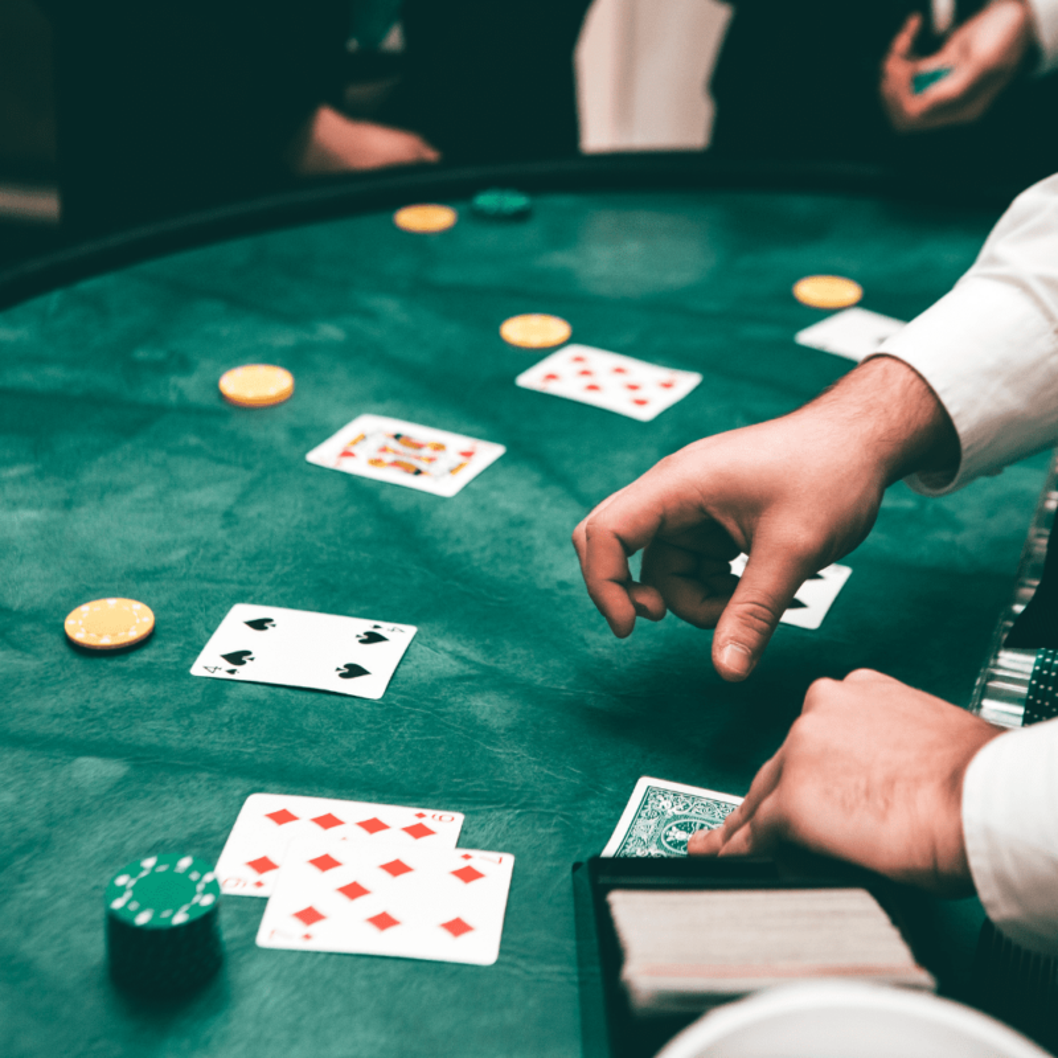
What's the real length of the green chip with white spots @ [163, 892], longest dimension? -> 3.9 centimeters
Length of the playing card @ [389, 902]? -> 8.6 centimeters
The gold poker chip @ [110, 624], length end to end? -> 3.8 centimeters
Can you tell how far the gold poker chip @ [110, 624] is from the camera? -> 73.1 centimeters
